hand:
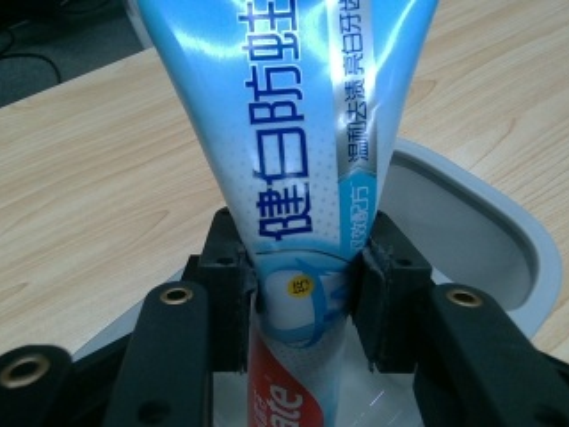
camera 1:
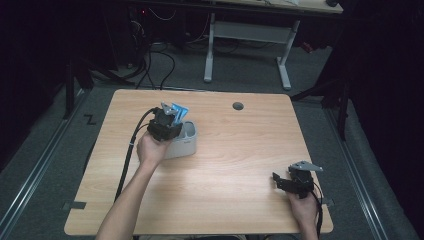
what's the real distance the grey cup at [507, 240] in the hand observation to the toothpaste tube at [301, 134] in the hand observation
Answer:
about 8.2 cm
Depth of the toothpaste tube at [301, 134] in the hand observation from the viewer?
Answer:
about 7.5 cm
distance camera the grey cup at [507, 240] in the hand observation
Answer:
about 12.0 cm
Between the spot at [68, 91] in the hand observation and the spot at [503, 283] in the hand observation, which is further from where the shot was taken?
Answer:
the spot at [68, 91] in the hand observation
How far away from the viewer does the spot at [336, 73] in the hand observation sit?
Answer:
about 7.2 cm
